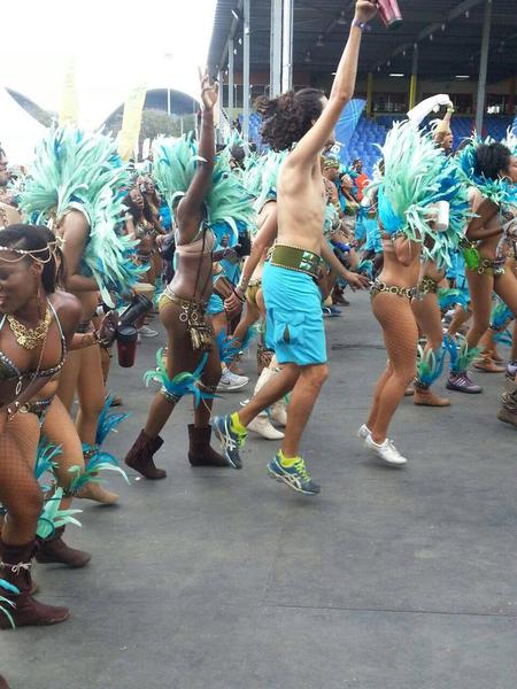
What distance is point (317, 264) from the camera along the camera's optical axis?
4273 mm

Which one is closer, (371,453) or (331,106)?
(331,106)

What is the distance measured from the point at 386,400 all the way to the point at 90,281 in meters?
1.86

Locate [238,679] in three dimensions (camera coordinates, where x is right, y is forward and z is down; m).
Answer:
(-0.07, 2.72, 1.11)

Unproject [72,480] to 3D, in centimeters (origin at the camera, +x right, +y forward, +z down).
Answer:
(-80, 356, 59)

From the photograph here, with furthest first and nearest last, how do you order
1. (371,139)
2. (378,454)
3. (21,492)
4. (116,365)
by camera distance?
(371,139) → (116,365) → (378,454) → (21,492)

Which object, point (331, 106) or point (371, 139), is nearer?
point (331, 106)

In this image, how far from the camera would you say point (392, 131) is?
4.94 m

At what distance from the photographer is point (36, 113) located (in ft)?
87.5

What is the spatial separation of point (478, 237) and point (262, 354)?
1803mm

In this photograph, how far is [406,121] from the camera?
5176 mm

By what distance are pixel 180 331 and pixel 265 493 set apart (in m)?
0.99

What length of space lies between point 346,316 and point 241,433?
629 cm

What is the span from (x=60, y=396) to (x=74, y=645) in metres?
1.33

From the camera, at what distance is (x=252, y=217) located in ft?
15.4

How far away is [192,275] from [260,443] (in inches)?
56.6

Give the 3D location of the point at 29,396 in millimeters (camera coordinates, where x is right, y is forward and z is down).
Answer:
(-801, 2879, 183)

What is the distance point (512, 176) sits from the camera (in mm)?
6059

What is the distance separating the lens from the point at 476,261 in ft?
20.1

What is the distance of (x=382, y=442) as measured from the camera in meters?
4.86

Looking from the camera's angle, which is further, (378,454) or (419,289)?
(419,289)

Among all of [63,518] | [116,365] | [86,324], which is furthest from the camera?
[116,365]

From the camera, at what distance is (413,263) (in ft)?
16.0
